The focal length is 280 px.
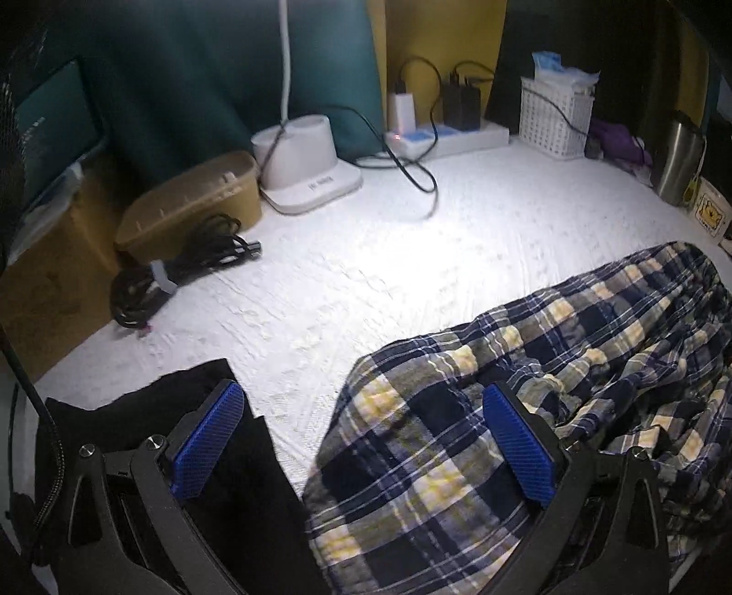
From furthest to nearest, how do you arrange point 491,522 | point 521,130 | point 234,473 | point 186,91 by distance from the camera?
point 521,130
point 186,91
point 234,473
point 491,522

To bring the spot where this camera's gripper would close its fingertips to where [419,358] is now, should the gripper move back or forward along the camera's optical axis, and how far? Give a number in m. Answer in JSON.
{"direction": "back", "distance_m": 0.023}

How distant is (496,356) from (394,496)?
0.277ft

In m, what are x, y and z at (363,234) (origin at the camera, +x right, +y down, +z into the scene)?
(0.000, -0.058, 0.233)

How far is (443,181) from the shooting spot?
0.279m

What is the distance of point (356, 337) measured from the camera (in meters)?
0.172

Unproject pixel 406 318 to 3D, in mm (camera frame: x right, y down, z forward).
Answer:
(27, 10, 177)

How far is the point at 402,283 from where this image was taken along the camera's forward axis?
19.5 cm

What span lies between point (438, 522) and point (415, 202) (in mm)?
254

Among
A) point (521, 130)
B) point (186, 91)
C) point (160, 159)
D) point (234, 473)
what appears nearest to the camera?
point (234, 473)

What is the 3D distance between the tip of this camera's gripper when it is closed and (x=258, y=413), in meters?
0.069

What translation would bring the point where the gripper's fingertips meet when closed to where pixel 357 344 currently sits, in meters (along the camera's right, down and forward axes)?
(-0.004, -0.010, 0.038)

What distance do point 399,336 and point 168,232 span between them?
0.214 meters

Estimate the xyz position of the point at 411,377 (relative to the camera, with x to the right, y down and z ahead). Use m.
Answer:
(0.018, 0.028, 0.101)

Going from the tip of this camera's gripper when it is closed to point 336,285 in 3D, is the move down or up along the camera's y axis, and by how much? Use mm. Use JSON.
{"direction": "up", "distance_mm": 47}

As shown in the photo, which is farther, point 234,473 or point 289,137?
point 289,137

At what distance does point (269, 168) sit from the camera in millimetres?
259

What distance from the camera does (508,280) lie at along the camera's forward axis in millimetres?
186

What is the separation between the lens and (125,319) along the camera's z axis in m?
0.181

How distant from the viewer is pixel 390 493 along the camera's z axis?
0.081 m

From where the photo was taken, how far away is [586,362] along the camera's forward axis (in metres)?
0.129

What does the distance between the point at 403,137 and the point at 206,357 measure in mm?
326

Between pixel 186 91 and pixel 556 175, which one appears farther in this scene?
pixel 556 175

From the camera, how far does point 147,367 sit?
0.166m

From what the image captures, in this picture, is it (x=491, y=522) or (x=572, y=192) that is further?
(x=572, y=192)

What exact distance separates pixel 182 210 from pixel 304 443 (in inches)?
8.29

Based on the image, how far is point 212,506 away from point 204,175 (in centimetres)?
28.9
